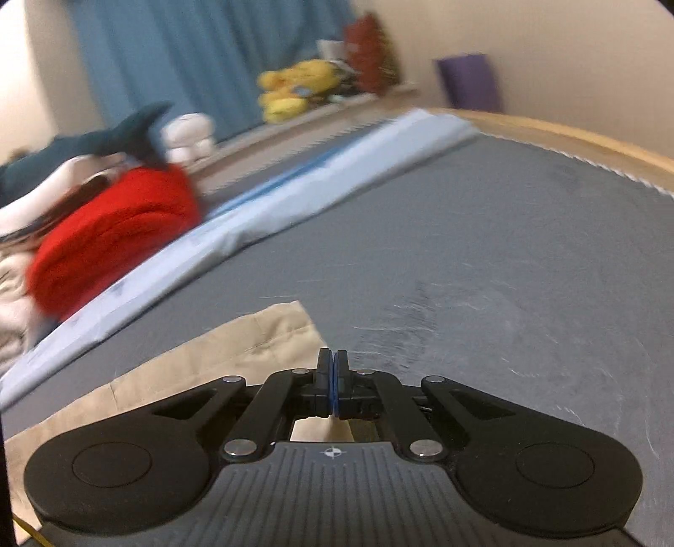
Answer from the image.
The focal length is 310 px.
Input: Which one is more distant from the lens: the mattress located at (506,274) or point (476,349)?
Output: the mattress located at (506,274)
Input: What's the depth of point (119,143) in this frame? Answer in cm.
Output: roughly 71 cm
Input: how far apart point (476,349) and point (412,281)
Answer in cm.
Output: roughly 13 cm
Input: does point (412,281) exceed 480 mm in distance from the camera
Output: nope
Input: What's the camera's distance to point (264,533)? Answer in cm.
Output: roughly 3 cm
